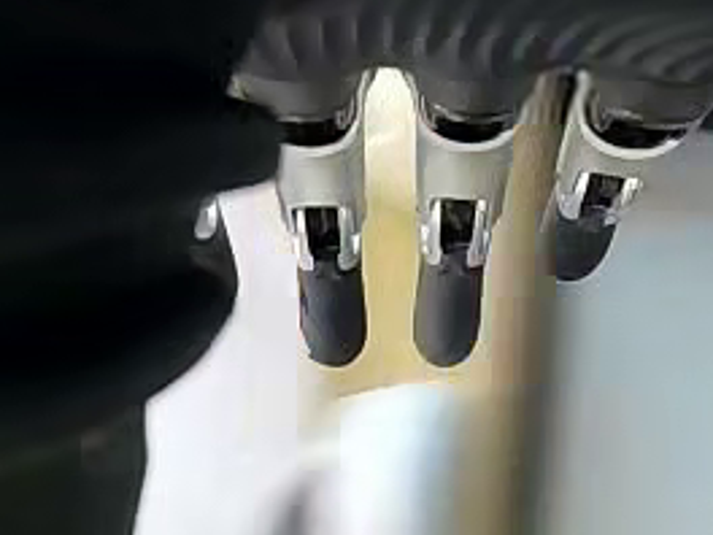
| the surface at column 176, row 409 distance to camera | 0.524 m |
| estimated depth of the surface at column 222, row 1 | 0.058 m |
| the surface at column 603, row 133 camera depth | 0.122 m |
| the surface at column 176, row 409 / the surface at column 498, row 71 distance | 0.470 m |
